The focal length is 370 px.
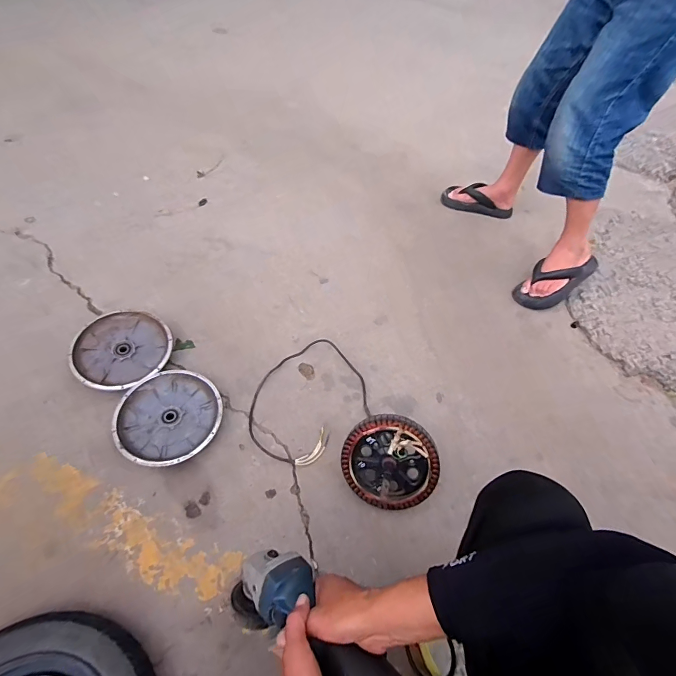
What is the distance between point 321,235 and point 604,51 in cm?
82.7

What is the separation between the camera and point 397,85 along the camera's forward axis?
2066 mm

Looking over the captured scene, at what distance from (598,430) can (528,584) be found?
2.148ft

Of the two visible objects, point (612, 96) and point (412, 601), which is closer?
point (412, 601)

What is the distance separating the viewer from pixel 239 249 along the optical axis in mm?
1164

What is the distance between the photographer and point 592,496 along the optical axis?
33.25 inches

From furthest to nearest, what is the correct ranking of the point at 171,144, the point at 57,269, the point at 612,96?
the point at 171,144 → the point at 57,269 → the point at 612,96

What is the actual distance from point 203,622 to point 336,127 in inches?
71.27

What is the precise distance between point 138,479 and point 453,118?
1923mm

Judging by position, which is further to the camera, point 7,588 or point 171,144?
point 171,144

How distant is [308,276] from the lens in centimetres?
114.8

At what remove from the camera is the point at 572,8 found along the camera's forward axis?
0.93m

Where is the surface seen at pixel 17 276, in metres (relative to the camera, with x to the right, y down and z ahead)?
(-0.879, -0.168, 1.018)

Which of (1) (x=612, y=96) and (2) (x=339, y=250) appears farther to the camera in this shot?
(2) (x=339, y=250)

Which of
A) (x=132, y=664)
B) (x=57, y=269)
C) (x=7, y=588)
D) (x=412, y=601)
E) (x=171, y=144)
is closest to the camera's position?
(x=412, y=601)

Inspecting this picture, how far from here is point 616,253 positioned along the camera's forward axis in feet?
4.22

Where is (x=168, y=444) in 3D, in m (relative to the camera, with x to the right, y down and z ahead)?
(-0.347, 0.218, 0.760)

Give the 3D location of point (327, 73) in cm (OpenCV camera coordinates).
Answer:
(-5.6, -146.3, 205.0)

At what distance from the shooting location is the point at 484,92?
1900 mm

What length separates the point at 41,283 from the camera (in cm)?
100.9

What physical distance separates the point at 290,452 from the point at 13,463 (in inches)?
21.93

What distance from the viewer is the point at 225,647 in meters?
0.61

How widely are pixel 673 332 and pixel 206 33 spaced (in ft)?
8.67
